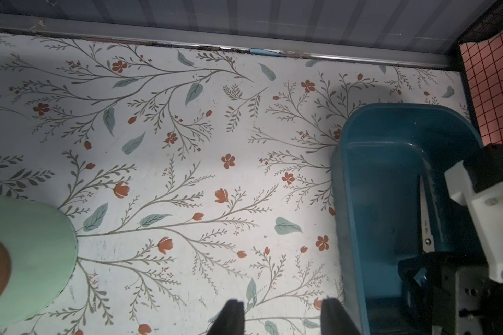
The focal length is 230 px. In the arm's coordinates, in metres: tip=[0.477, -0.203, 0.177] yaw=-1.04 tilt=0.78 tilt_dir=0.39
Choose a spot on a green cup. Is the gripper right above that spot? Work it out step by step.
Green cup: at (21, 241)
Going straight down, the gripper lands at: (258, 278)
Gap right in the picture ≈ -0.184 m
Gap up in the picture ≈ 0.029 m
Picture right, in the arm's axes = (cos(yaw), sin(yaw)) = (cos(-1.04), sin(-1.04)) = (0.506, -0.862)
Picture up, in the arm's axes = (-sin(yaw), cos(yaw)) = (0.862, 0.506)
Move = gap right × picture right + gap up × picture up = -0.184 × (0.506, -0.862) + 0.029 × (0.862, 0.506) = (-0.068, 0.173) m
Goal = tip + move = (0.477, -0.203) + (-0.068, 0.173) = (0.409, -0.030) m
Length of the move = √((-0.068)² + 0.173²) = 0.186 m
Lined up (within 0.02 m)? 0.186 ≥ 0.02, so no
